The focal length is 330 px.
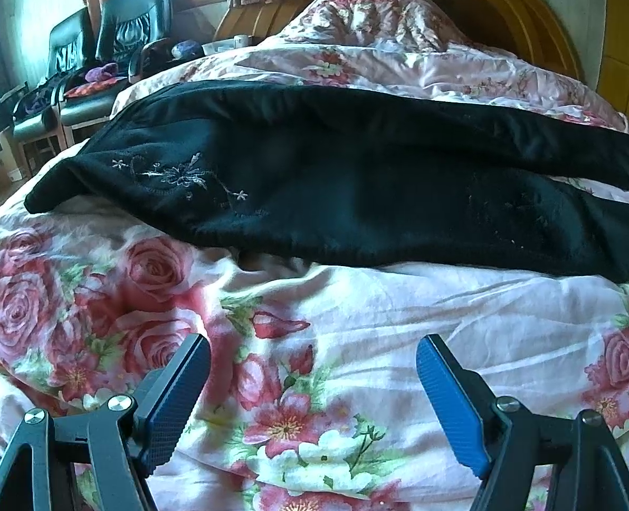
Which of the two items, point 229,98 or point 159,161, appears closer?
point 159,161

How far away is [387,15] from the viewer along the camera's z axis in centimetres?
103.0

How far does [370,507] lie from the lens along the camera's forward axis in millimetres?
126

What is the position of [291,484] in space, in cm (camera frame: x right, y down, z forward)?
(-1.2, 11.8, 13.7)

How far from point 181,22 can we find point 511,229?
2.121 meters

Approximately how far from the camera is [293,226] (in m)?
0.247

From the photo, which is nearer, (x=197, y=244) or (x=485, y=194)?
(x=197, y=244)

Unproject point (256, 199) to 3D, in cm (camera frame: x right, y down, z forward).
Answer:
(-5.1, -4.9, 28.0)

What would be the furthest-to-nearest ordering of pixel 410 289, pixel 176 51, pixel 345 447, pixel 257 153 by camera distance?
1. pixel 176 51
2. pixel 257 153
3. pixel 410 289
4. pixel 345 447

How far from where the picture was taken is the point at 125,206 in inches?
8.61

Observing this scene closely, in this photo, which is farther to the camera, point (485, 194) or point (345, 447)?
point (485, 194)

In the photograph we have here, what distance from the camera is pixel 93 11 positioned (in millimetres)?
1333

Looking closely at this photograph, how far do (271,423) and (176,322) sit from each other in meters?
0.092

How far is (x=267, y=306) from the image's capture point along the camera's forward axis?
193 millimetres

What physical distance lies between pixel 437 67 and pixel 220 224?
59.4cm

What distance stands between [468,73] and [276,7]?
1.372m

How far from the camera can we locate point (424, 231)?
9.23 inches

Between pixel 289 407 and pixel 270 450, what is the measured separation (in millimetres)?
26

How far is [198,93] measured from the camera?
1.202 feet

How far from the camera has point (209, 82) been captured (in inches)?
16.85

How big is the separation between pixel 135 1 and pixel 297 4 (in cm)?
102.7

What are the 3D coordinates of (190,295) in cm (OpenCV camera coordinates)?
(-8.4, 2.7, 20.7)

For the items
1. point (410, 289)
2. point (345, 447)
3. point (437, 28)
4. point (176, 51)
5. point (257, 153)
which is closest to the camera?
point (345, 447)
